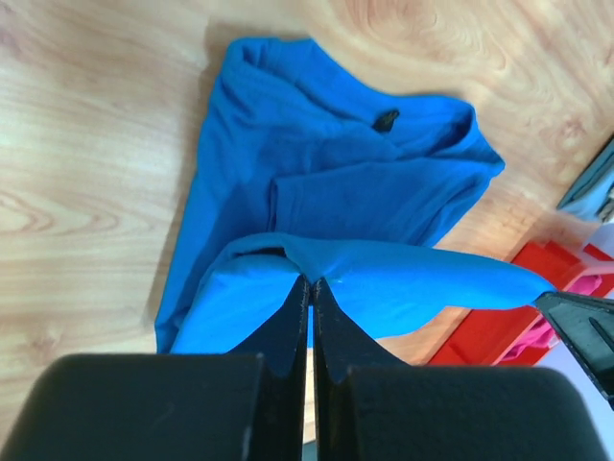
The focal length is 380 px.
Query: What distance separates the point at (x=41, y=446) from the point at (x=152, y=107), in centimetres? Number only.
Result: 17.1
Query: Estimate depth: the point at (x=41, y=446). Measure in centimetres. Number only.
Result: 2.8
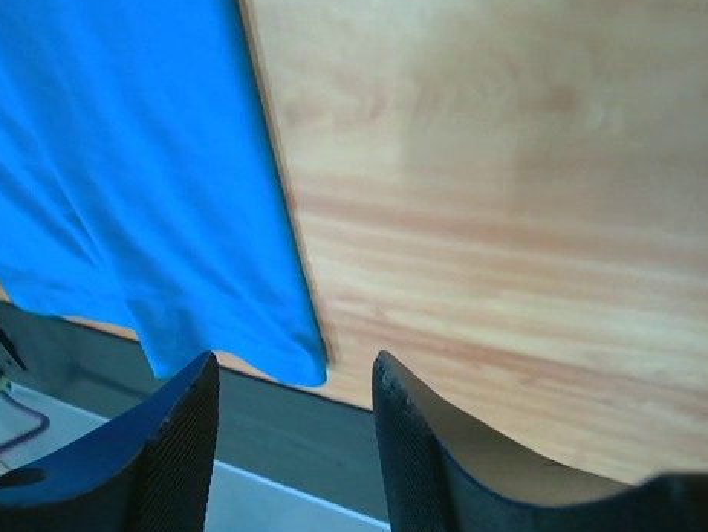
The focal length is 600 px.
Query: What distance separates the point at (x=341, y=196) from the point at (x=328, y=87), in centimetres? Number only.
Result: 3.9
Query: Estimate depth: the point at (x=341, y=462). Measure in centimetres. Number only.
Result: 34.0
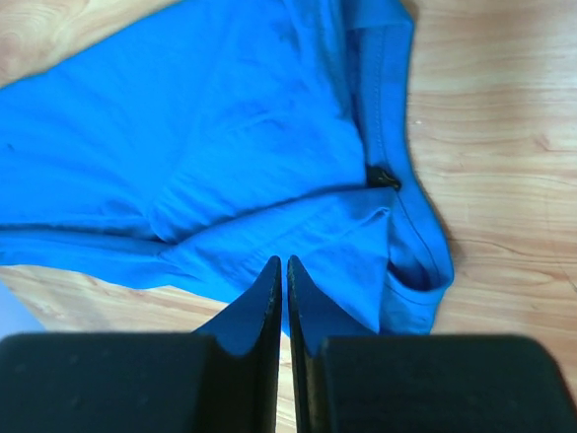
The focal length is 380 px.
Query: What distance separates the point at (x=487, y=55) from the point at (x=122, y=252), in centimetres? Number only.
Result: 33.5
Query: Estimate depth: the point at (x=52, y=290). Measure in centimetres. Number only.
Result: 59.1
